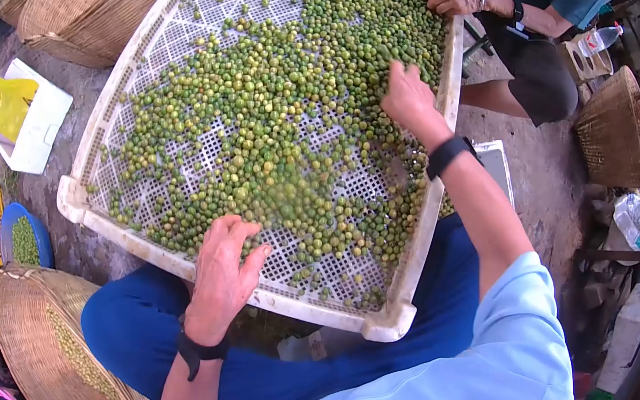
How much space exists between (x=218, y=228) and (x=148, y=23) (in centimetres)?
39.1

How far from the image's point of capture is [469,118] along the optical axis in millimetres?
747

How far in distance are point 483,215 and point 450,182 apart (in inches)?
2.30

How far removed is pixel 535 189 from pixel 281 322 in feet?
3.180

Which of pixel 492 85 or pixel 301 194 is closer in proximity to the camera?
pixel 301 194

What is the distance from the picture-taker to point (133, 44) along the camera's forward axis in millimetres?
324

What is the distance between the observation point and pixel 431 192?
1.244ft

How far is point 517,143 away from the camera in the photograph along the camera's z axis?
77.1 centimetres

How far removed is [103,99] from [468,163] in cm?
54.4

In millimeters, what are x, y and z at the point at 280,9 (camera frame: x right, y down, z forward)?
(-72, -349, 407)

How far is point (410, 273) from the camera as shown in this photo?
372 mm

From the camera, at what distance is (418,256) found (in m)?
0.375

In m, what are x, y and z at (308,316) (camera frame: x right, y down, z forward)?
(-0.015, 0.160, 0.348)

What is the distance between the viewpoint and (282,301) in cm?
34.8

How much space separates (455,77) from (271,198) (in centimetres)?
36.7

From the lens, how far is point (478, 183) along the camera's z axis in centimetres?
27.2

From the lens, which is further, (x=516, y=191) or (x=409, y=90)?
(x=516, y=191)

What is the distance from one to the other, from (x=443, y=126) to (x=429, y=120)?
0.74 inches

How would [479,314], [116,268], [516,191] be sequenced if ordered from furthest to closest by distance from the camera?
[516,191], [116,268], [479,314]

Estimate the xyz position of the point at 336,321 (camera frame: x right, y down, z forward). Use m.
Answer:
(0.023, 0.170, 0.354)

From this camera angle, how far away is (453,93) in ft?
1.286

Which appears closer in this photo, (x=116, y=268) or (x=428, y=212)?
(x=428, y=212)

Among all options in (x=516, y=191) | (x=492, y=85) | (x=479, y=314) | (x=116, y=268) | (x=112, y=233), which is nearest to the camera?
(x=479, y=314)
